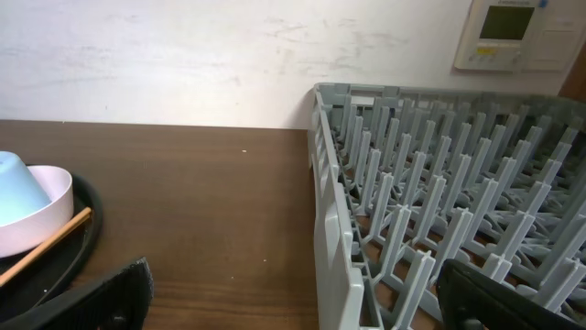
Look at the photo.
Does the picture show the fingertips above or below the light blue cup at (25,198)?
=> In the picture, the fingertips are below the light blue cup at (25,198).
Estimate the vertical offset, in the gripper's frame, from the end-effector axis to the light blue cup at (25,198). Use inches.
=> You'd move 3.5 in down.
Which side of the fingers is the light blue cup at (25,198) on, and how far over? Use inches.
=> It comes to 10.9 in left.
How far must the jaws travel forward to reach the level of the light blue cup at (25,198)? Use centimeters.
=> About 18.9 cm along the axis.
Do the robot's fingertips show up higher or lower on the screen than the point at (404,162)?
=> The robot's fingertips are lower in the image.
